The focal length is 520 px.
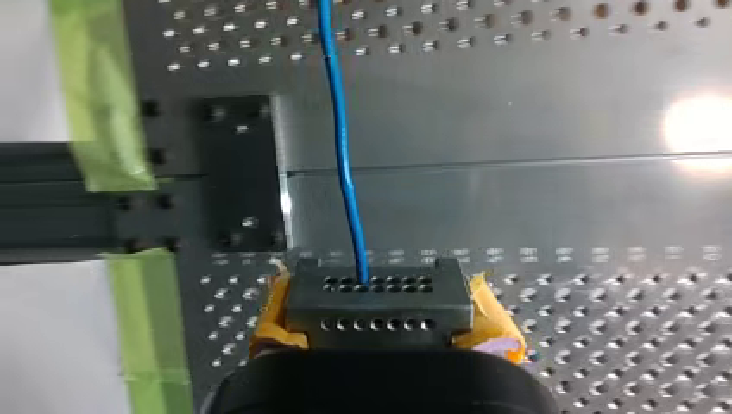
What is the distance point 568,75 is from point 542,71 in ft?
0.046

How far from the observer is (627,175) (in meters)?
0.295

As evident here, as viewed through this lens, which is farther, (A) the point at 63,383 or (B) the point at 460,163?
(A) the point at 63,383

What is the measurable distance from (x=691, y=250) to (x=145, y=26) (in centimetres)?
35.2

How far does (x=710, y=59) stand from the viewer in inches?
10.88

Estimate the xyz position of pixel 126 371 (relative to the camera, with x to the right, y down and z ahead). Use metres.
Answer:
(-0.175, 0.109, 0.379)

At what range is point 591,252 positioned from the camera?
1.007ft

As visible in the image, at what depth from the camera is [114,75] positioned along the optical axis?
0.334 meters

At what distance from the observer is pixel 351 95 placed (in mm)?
312

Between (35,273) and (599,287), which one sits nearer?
(599,287)

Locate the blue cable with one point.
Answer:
[344,156]

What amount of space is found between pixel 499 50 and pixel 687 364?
8.50 inches

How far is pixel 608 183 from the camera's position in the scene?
298 mm

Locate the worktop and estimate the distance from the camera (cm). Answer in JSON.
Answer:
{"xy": [534, 130], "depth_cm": 29.9}

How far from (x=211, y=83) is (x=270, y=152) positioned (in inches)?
2.23

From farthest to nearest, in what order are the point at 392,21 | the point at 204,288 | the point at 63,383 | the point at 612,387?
the point at 63,383, the point at 204,288, the point at 612,387, the point at 392,21

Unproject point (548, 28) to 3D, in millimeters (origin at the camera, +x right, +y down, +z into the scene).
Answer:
(99, -106, 287)

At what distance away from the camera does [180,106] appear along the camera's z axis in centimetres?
33.2

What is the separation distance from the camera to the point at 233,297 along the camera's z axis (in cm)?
35.3
